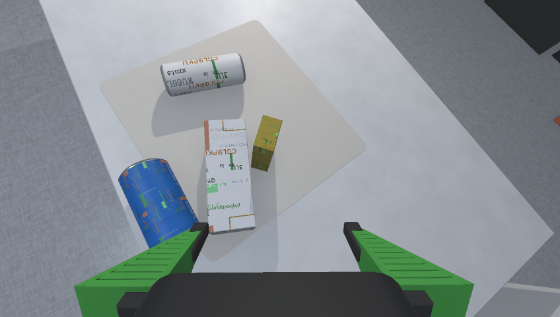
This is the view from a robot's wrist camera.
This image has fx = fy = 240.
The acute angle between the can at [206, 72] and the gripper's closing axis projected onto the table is 19°.
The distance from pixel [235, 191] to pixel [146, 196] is 11.0 cm.
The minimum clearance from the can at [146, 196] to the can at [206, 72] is 12.0 cm.
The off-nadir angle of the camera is 22°.
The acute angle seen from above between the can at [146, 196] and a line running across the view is 57°.
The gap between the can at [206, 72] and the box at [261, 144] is 11.1 cm.
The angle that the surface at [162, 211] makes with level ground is 9°.
